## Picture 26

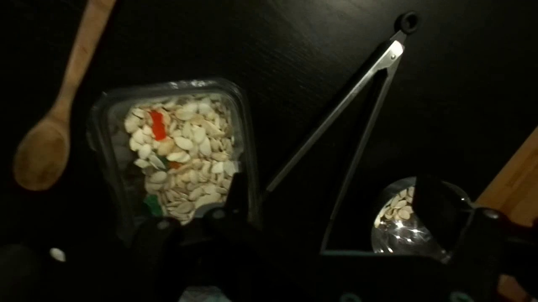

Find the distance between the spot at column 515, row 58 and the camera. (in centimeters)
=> 37.7 cm
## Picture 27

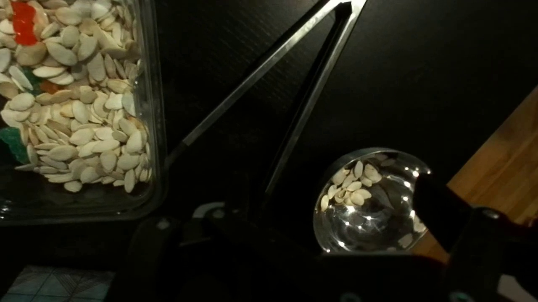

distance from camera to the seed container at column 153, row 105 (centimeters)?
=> 22.2 cm
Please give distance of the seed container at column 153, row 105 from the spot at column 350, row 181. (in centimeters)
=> 20.4 cm
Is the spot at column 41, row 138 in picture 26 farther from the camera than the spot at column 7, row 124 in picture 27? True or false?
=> true
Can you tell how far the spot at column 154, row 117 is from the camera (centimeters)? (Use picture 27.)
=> 22.5 cm
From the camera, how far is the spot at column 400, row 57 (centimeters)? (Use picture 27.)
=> 31.5 cm
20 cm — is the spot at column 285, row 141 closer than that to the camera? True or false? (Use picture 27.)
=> false
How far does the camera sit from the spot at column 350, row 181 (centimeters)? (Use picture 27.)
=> 32.1 cm
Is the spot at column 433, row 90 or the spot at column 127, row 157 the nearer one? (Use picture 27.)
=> the spot at column 127, row 157
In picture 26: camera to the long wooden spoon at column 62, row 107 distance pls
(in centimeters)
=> 33.2 cm
